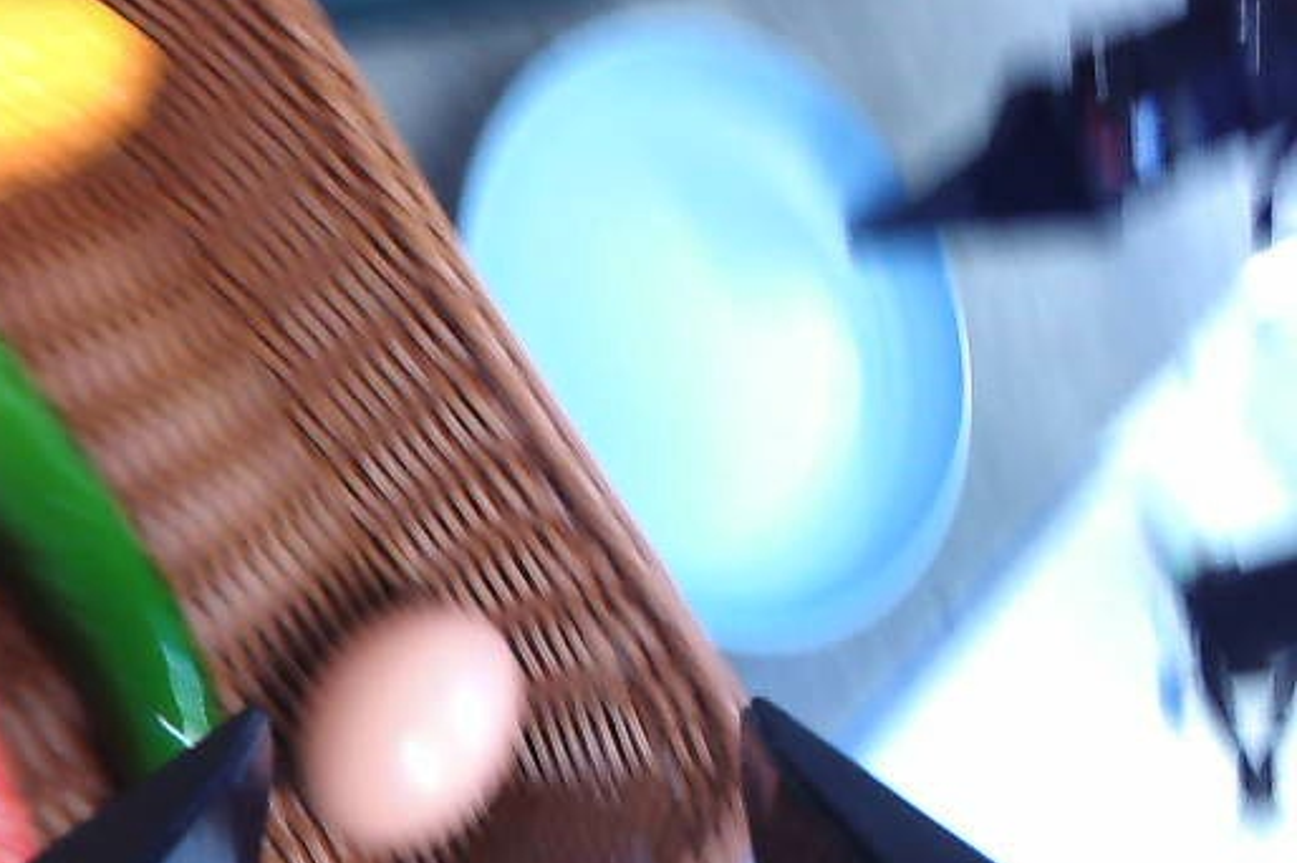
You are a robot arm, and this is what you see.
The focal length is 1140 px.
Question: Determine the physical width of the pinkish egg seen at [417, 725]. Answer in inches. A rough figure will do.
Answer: 2 in

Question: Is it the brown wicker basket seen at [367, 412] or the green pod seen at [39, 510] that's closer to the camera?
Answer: The green pod

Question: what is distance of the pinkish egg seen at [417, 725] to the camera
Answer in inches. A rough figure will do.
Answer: 10 in

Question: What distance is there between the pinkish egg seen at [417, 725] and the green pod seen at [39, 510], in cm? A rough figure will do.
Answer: 9 cm

